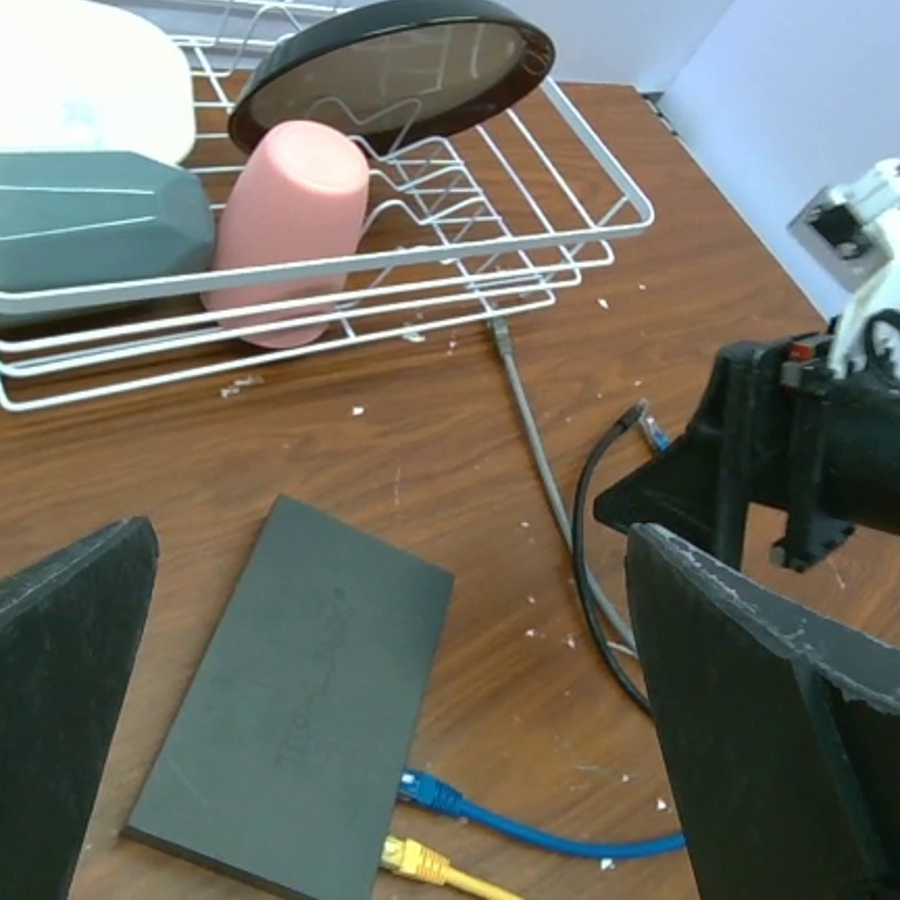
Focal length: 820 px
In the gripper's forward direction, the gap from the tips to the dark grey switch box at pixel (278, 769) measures 1.1 in.
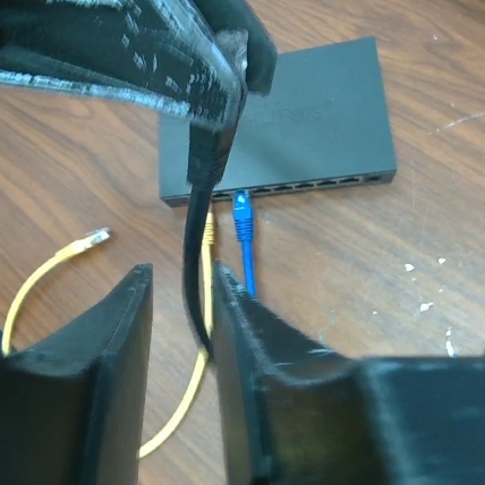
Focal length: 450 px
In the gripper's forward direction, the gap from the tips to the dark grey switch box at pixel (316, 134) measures 6.0 in.
